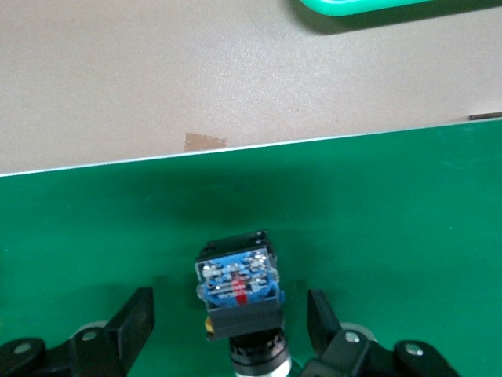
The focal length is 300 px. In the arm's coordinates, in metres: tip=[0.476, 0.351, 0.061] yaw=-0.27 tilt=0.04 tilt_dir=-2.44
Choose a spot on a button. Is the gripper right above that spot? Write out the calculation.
Button: at (239, 294)
Going straight down, the gripper lands at: (232, 300)
Gap right in the picture ≈ 0.005 m
Gap up in the picture ≈ 0.018 m
Picture right, in the arm's axes = (cos(yaw), sin(yaw)) = (cos(-0.27), sin(-0.27)) = (0.964, -0.267)
Picture up, in the arm's axes = (-sin(yaw), cos(yaw)) = (0.267, 0.964)
Move = gap right × picture right + gap up × picture up = 0.005 × (0.964, -0.267) + 0.018 × (0.267, 0.964) = (0.010, 0.016) m
New position = tip + move = (0.476, 0.351) + (0.010, 0.016) = (0.486, 0.367) m
Length of the move = √(0.010² + 0.016²) = 0.019 m
Lined up (within 0.02 m)? 0.019 < 0.02, so yes
